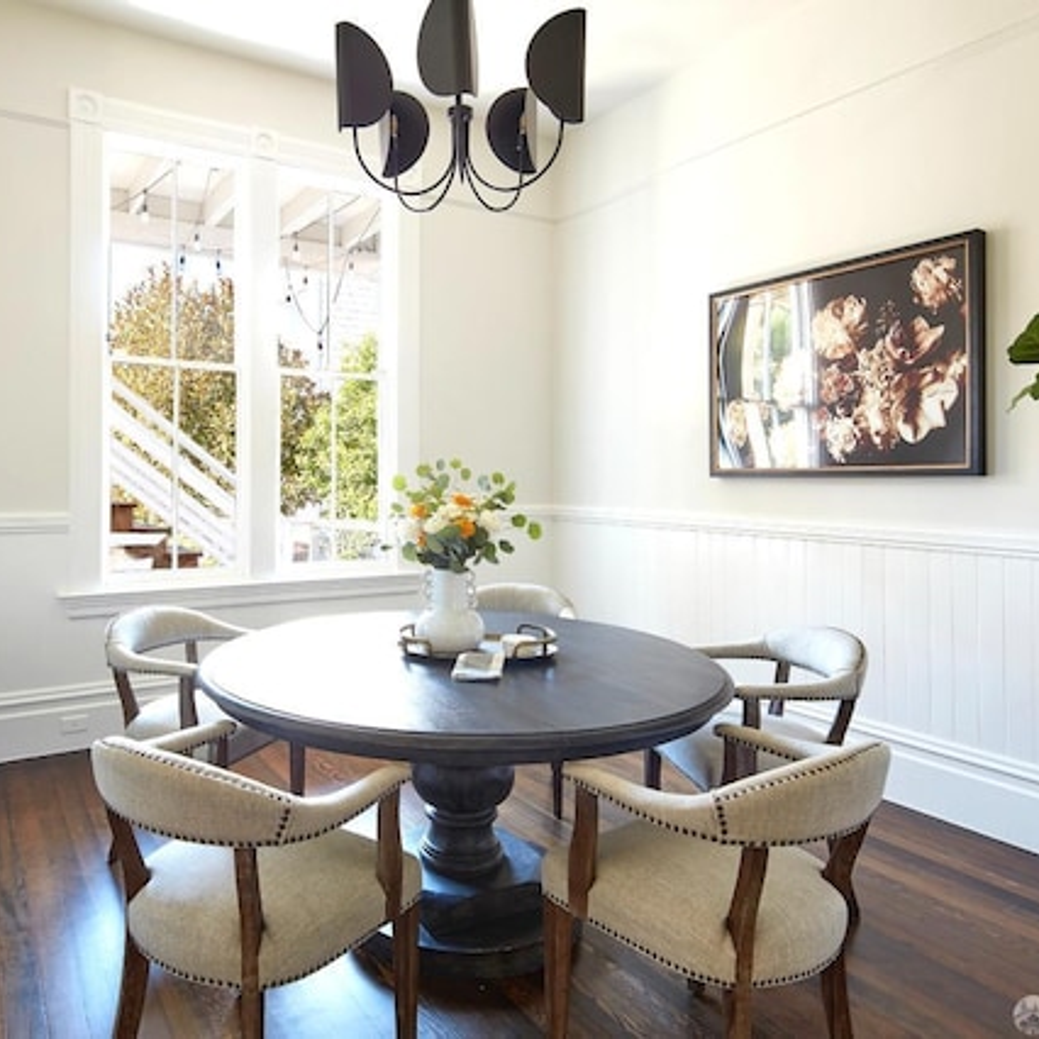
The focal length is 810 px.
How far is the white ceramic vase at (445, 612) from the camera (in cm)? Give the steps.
Endpoints: (447, 569), (447, 656)
Physical size ≈ 25.1 cm
Size in the image = 656 - 569 = 87 px
Distance from the camera = focal length * physical size / size in the image = 810 * 25.1 / 87 = 233.7 cm
